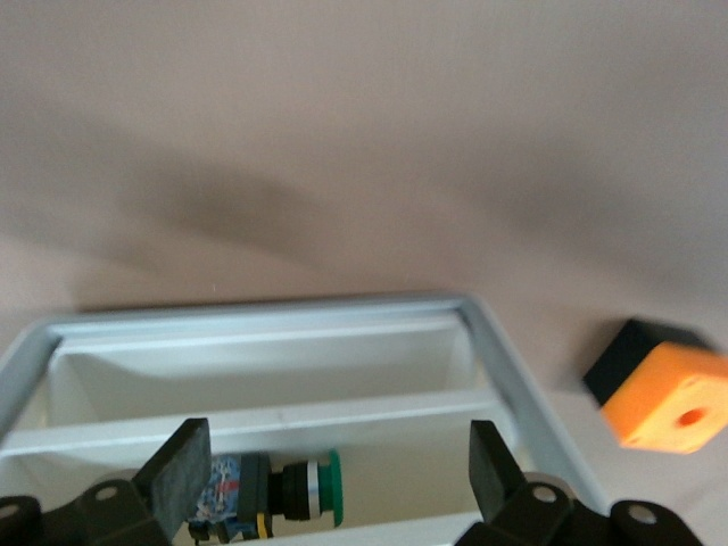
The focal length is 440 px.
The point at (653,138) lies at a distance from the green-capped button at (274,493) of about 292 mm.
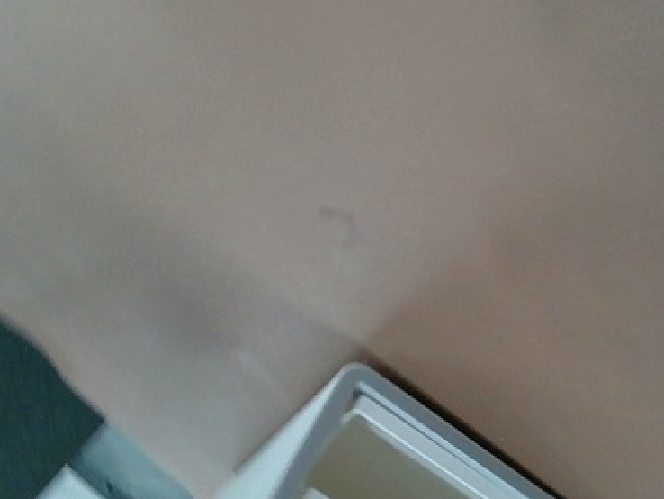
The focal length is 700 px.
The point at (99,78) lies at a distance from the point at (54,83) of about 39 mm.
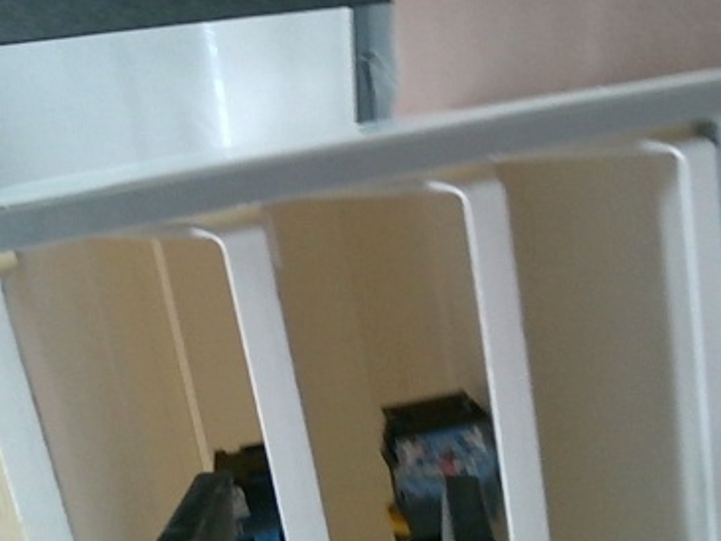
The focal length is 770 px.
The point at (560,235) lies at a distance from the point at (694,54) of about 86 mm.
